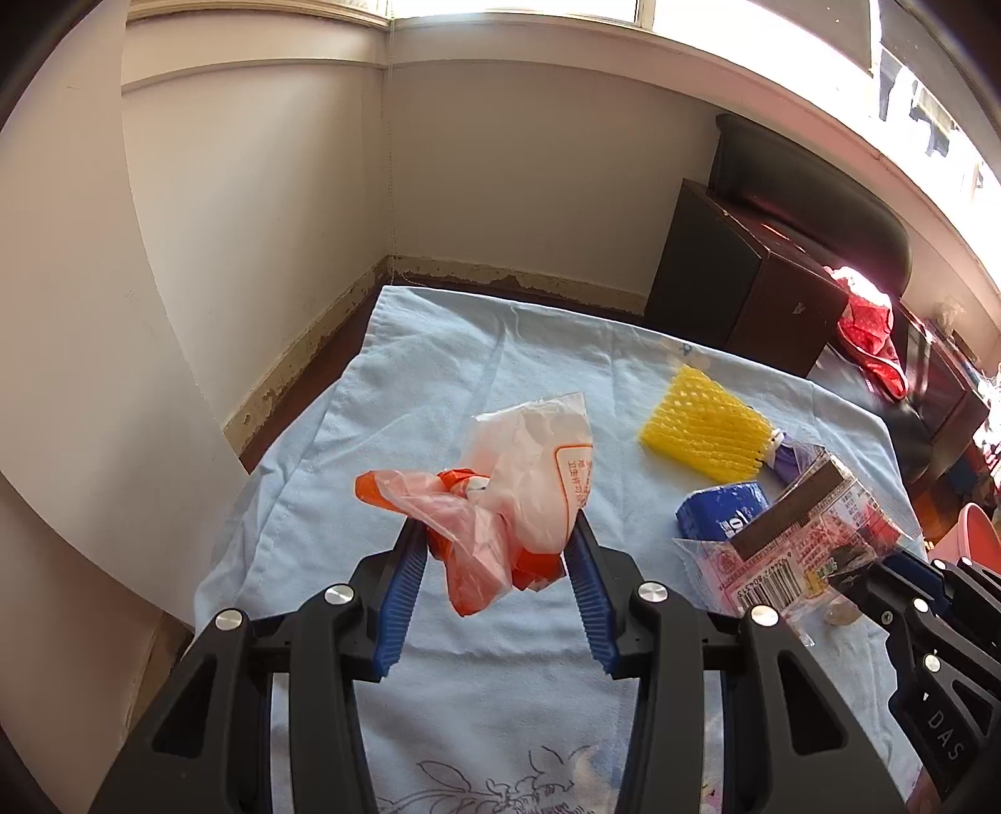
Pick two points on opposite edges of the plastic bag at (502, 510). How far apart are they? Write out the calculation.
Actual span ~ 4.8 cm
Opposite edges: (467, 441), (542, 587)
Span in pixels = sqrt((542 - 467)**2 + (587 - 441)**2) = 164 px
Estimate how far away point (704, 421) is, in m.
0.21
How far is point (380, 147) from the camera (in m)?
0.96
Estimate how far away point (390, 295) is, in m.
0.28
